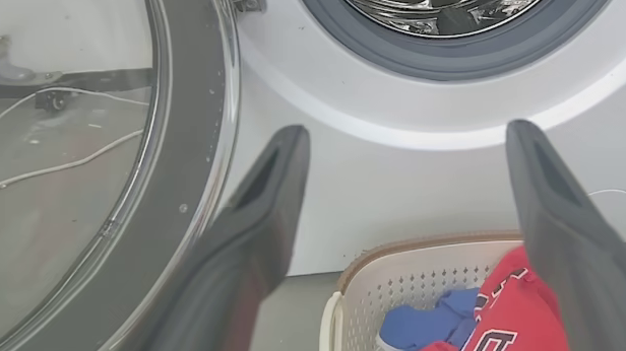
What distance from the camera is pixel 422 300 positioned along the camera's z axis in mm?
605

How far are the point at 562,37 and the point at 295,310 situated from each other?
48.5 cm

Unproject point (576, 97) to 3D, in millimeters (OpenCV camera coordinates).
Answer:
(288, -82, 505)

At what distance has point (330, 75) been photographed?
0.520 meters

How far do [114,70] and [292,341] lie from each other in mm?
447

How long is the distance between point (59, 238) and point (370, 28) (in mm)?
312

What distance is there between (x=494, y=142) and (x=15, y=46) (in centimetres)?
43.5

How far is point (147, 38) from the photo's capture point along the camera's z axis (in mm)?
344

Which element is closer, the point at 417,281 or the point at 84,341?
the point at 84,341

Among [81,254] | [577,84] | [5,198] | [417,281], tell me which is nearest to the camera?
[5,198]

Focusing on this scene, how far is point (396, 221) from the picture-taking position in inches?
24.92

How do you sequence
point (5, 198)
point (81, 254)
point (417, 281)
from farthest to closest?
point (417, 281) > point (81, 254) > point (5, 198)

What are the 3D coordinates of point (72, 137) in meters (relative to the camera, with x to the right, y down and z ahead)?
(-0.140, -0.024, 0.333)

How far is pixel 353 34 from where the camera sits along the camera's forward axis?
0.491 metres

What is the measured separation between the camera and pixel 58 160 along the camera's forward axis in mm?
331

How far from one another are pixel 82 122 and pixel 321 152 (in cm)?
27.0

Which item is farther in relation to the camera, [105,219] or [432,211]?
[432,211]

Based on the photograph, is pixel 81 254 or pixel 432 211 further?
pixel 432 211

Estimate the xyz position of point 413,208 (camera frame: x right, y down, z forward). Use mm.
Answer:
(121, 42, 616)

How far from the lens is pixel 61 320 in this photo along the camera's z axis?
348 mm

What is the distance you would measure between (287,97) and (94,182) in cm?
21.5

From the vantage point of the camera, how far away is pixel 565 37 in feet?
1.520

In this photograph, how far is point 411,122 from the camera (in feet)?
1.799
